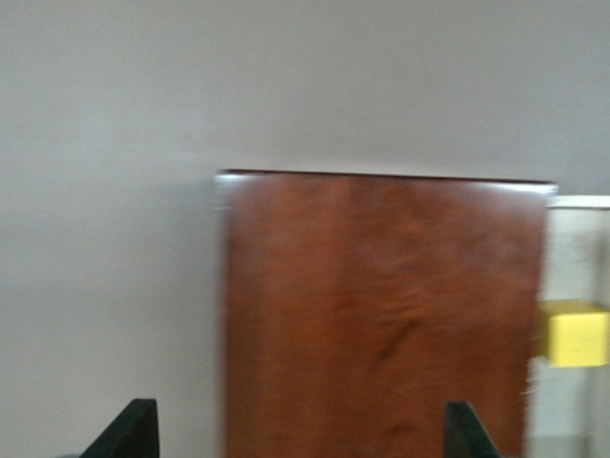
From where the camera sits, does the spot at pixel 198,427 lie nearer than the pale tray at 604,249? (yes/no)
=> no
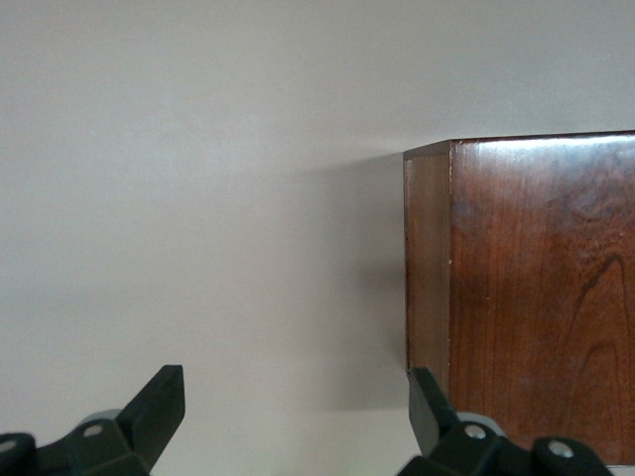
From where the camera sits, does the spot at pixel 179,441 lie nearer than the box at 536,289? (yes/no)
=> no
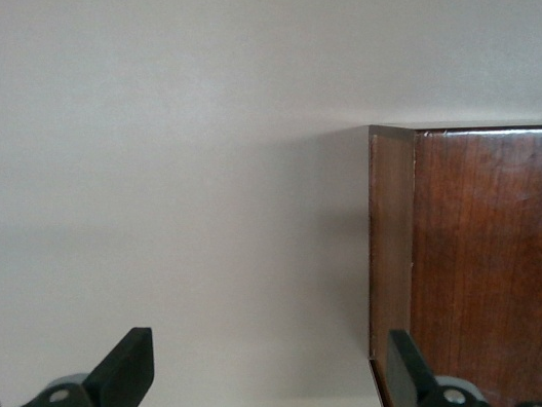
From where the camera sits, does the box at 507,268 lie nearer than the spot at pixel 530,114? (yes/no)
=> yes
